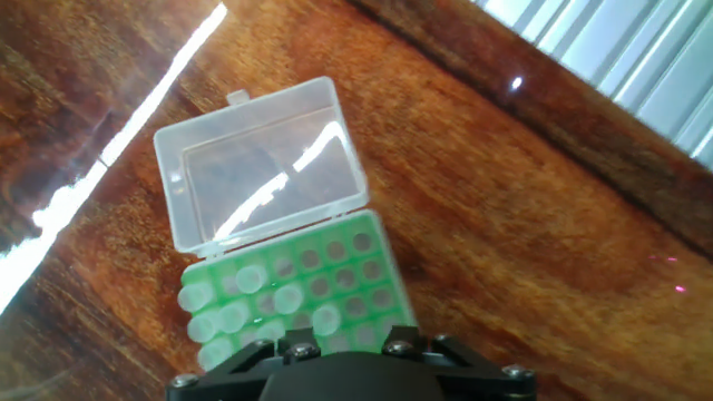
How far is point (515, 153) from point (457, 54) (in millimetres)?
99

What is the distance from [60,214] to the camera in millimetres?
445

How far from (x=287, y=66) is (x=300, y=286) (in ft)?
0.72

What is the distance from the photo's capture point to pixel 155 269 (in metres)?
0.44

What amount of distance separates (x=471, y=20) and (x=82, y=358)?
1.468 ft

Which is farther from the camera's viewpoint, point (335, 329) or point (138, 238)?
point (138, 238)

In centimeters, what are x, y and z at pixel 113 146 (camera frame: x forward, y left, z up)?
(44.4, 21.7, 4.4)

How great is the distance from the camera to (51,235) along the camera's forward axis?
445 mm

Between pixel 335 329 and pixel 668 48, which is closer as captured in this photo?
pixel 335 329

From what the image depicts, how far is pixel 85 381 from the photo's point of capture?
442 mm

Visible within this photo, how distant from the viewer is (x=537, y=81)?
0.43 m

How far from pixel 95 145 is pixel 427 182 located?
0.29m

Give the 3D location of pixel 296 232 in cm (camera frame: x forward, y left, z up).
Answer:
(30.5, 3.8, -2.2)

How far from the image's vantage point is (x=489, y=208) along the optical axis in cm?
43.1

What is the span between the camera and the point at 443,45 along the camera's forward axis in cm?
43.4

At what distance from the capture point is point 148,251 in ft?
1.45

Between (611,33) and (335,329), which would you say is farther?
(611,33)

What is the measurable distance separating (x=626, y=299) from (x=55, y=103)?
0.52 m

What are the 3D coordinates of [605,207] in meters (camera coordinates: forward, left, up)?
(0.427, -0.207, -0.010)

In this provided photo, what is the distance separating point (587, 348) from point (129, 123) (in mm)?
438

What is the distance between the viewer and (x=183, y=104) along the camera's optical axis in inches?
17.40
